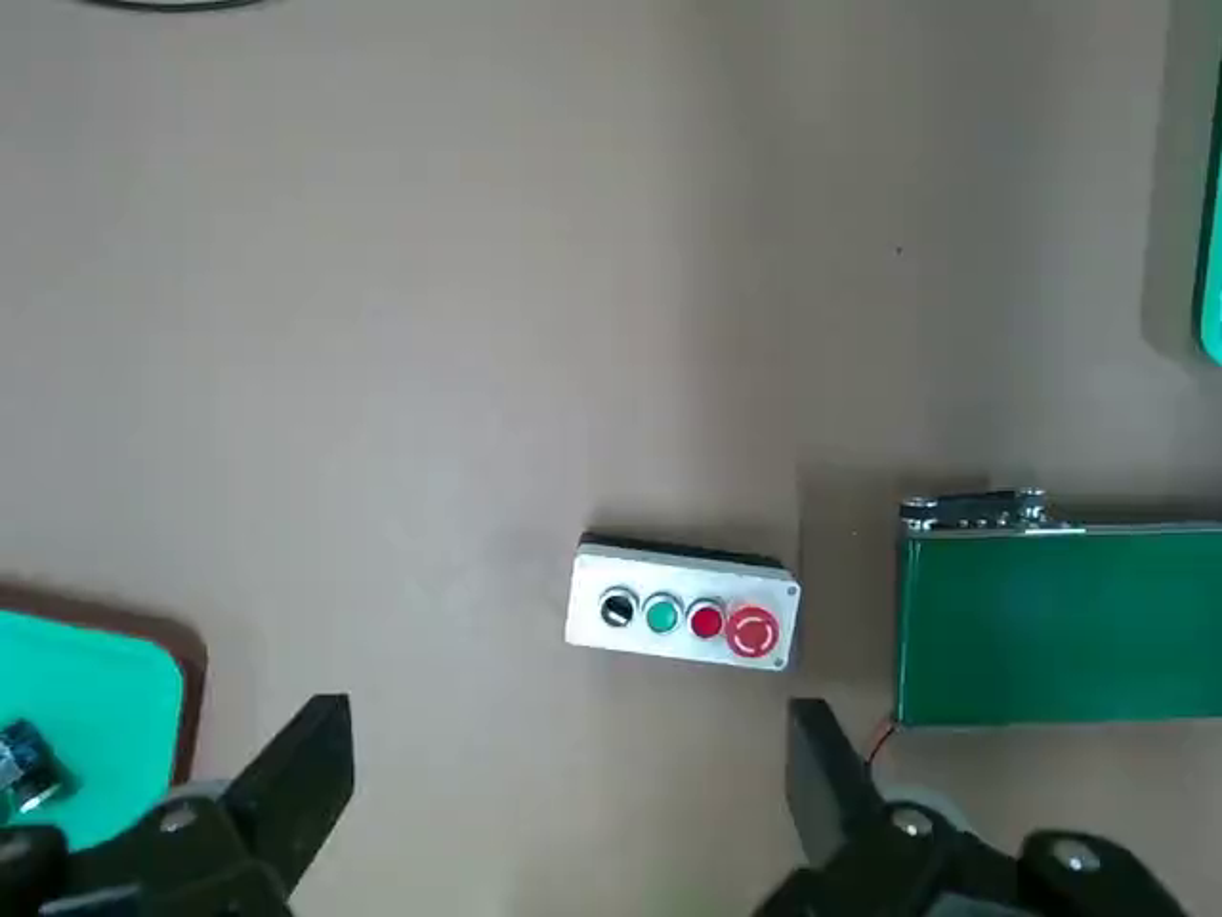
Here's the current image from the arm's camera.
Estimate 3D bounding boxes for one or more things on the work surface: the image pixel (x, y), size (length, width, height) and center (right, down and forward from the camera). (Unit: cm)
- silver button control box: [646, 598], [17.1, 7.8, 8.7], [5.4, 10.6, 57.6] cm

